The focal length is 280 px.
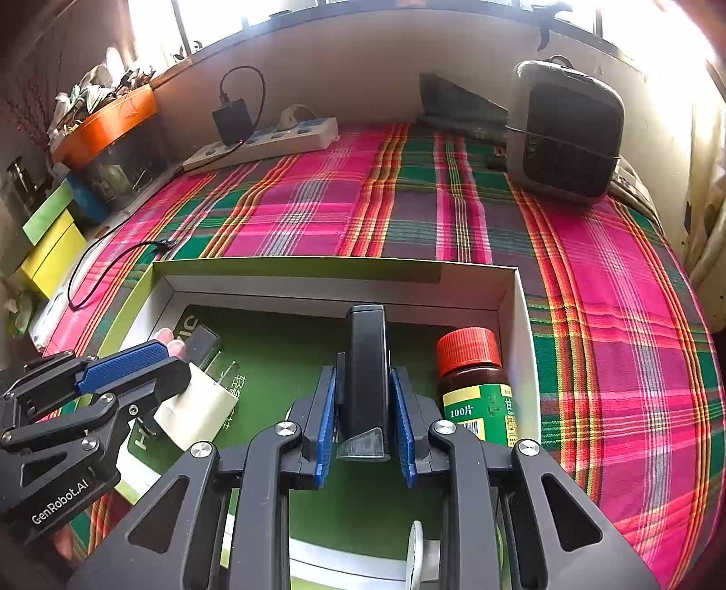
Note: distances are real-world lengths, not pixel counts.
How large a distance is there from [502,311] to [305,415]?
107 millimetres

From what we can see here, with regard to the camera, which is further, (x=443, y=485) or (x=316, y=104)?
(x=316, y=104)

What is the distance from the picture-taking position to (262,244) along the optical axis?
209mm

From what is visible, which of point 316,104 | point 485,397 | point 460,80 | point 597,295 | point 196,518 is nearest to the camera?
point 196,518

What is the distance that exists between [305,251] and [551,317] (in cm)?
17.1

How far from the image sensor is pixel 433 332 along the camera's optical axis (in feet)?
0.467

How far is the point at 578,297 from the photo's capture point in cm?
14.3

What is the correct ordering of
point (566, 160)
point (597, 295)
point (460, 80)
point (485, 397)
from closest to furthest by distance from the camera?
point (485, 397)
point (597, 295)
point (566, 160)
point (460, 80)

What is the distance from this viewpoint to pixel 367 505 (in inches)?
3.81

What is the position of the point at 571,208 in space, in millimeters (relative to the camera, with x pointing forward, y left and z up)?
(201, -202, 93)

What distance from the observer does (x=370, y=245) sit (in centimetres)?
19.1

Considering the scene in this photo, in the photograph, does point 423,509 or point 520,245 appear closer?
point 423,509

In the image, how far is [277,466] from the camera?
63 millimetres

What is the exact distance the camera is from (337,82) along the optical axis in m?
0.321

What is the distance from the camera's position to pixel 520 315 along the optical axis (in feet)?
0.351

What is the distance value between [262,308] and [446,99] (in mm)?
357

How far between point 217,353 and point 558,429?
192 mm

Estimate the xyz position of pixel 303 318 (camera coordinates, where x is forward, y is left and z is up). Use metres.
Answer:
(0.159, 0.033, -0.008)

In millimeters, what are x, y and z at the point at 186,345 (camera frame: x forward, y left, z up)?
(145, 106, -25)

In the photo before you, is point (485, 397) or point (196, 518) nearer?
point (196, 518)

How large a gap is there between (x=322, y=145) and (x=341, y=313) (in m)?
0.263

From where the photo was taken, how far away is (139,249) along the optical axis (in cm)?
25.1

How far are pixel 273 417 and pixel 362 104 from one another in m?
0.424
